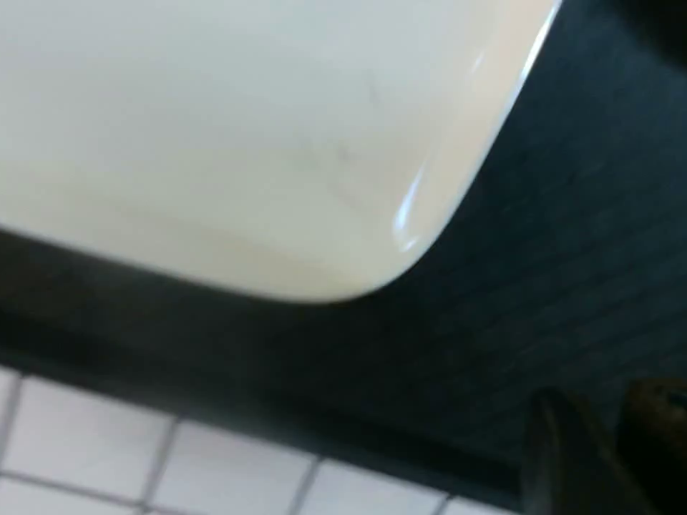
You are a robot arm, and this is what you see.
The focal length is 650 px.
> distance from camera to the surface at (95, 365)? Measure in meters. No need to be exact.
0.19 meters
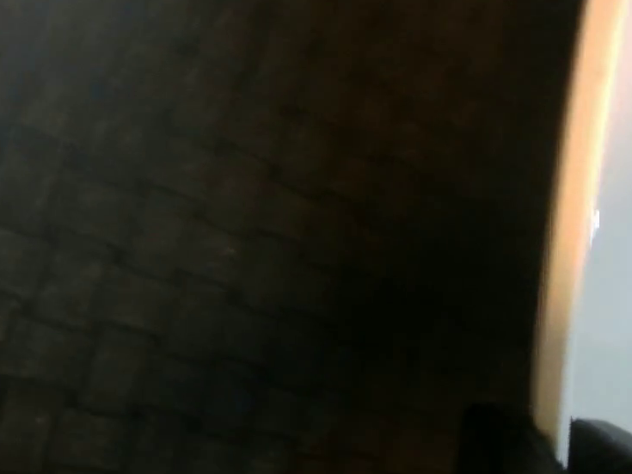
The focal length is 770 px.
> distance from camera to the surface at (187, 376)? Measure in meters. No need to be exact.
0.11 meters
